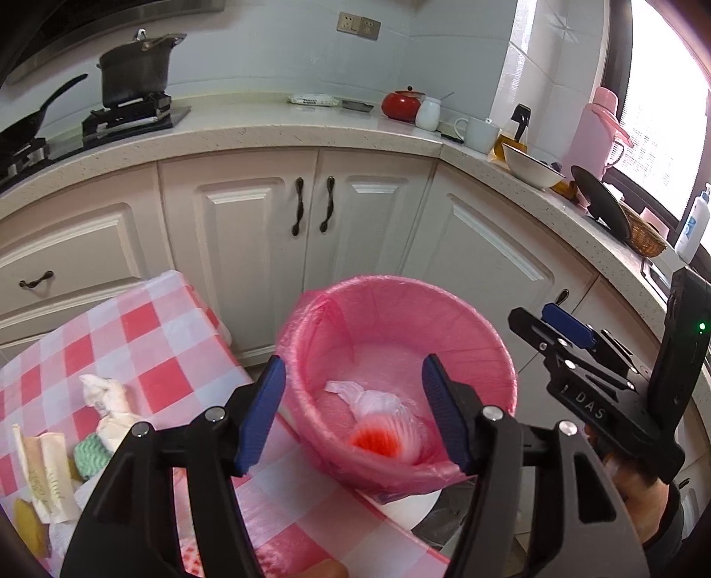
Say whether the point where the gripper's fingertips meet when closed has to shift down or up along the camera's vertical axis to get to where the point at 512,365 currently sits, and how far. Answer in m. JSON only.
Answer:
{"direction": "down", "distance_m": 0.045}

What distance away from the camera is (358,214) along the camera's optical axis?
614 millimetres

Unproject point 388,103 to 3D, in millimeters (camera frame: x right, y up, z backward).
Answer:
(116, 639, -762)

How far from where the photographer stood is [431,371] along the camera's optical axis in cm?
11.0

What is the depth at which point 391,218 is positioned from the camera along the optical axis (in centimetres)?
66.5

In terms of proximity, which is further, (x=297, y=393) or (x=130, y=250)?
(x=130, y=250)

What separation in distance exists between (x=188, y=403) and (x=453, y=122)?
0.995 meters

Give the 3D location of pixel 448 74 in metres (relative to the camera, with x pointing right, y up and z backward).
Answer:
(0.327, 0.760, -0.688)

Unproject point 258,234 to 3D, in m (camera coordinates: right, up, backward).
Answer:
(-0.195, 0.118, -0.527)

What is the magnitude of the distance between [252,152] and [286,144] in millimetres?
63

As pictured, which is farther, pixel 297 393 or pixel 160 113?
pixel 160 113

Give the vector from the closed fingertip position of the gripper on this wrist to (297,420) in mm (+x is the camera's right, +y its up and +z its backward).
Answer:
(-45, -68, -70)

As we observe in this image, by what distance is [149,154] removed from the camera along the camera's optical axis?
0.291 metres

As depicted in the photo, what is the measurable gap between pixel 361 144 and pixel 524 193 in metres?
0.312

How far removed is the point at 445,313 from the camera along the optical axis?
34.2 cm

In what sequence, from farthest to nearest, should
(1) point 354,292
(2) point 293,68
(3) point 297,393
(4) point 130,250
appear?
1. (2) point 293,68
2. (4) point 130,250
3. (1) point 354,292
4. (3) point 297,393

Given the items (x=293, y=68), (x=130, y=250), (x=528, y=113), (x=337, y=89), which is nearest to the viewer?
(x=130, y=250)

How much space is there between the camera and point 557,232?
356 millimetres

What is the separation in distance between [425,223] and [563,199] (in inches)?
14.51

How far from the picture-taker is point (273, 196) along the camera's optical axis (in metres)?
0.487

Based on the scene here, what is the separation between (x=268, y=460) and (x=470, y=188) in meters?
0.600

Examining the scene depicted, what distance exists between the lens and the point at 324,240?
61.9cm

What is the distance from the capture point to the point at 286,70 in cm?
72.1

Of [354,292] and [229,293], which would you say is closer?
[354,292]

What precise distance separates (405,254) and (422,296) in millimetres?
446

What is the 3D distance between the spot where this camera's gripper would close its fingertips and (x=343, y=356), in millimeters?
258

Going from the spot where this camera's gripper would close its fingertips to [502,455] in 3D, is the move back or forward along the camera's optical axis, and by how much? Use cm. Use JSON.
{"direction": "back", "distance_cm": 7.4}
